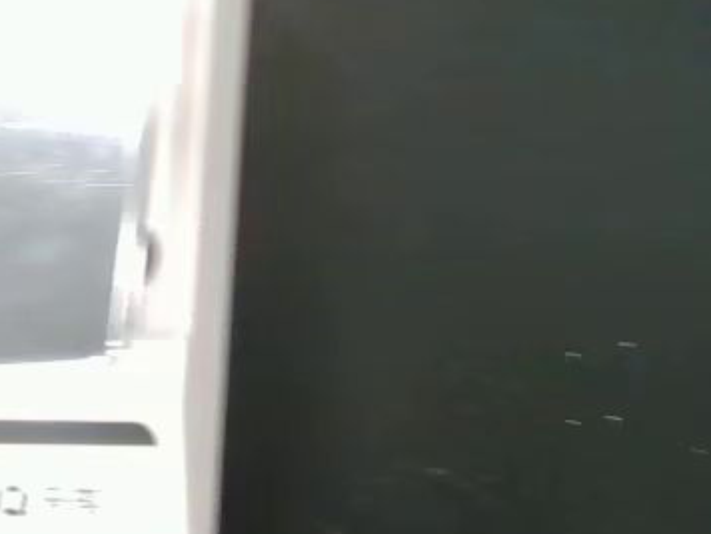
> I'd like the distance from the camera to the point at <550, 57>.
Approx. 15.9 in.
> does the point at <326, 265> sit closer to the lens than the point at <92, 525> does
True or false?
False.
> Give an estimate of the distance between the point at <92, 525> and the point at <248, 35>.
Approx. 7.2 in.
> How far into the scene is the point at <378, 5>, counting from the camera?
Approx. 16.4 in.
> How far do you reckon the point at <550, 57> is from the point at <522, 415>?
Approx. 4.9 in.
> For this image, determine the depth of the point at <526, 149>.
Approx. 15.4 in.
